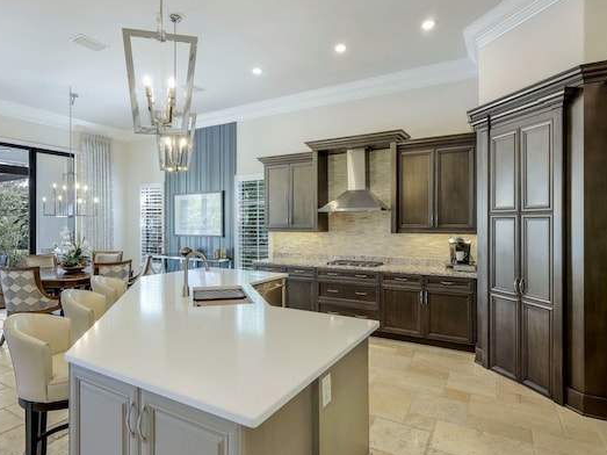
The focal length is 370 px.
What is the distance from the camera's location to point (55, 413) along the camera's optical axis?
2.90 meters

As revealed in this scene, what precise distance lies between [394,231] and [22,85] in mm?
5725

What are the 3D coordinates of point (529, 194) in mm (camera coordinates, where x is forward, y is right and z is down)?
(3426, 1991, -293)

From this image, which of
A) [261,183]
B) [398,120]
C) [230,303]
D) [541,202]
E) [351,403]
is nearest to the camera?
[351,403]

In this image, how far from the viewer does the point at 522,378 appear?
353 cm

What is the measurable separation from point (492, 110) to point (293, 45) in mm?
2253

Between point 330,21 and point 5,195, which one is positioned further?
point 5,195

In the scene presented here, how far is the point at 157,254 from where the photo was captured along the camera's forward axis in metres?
7.52

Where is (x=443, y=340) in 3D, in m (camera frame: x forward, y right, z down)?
(4.51, 1.64, 1.33)

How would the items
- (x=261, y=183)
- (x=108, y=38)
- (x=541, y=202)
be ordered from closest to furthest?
(x=541, y=202) → (x=108, y=38) → (x=261, y=183)

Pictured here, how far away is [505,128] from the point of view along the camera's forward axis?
12.0 feet

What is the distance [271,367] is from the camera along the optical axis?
1516 millimetres

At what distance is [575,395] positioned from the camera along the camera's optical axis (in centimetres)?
310

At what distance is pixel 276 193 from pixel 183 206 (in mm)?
2355

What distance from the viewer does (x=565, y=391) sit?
3.17 m

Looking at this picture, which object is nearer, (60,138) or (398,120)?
(398,120)

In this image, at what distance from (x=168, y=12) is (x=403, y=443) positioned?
4153 mm

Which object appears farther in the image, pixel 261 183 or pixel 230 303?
pixel 261 183

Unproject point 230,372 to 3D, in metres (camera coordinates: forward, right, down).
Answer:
(1.46, -0.29, 0.57)

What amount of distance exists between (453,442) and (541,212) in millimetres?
2009

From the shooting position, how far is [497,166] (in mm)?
3745

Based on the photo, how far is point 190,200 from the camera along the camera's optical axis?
281 inches

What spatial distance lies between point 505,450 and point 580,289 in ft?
4.56
